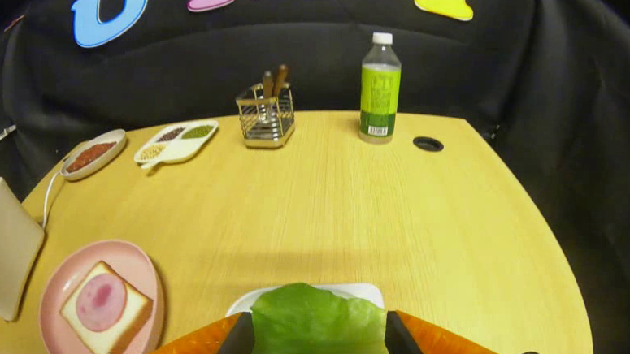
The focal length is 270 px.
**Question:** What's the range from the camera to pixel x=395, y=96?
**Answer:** It's roughly 41.2 centimeters from the lens.

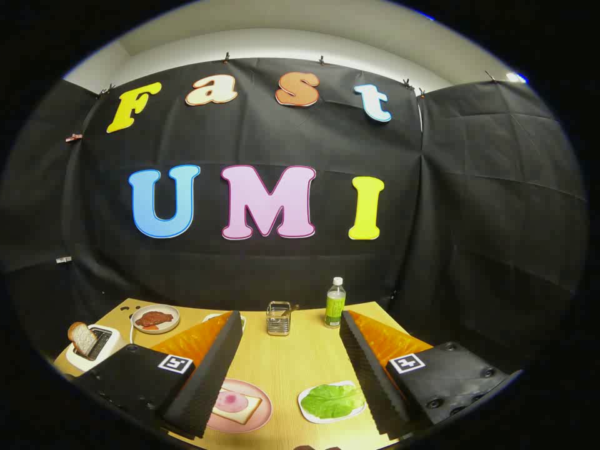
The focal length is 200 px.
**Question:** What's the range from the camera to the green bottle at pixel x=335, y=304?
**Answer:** It's roughly 62.0 centimeters from the lens.

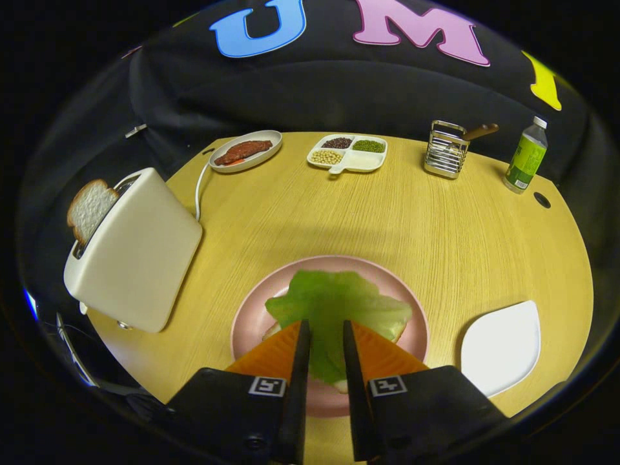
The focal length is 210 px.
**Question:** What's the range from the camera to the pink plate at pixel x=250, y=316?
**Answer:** It's roughly 20.4 centimeters from the lens.

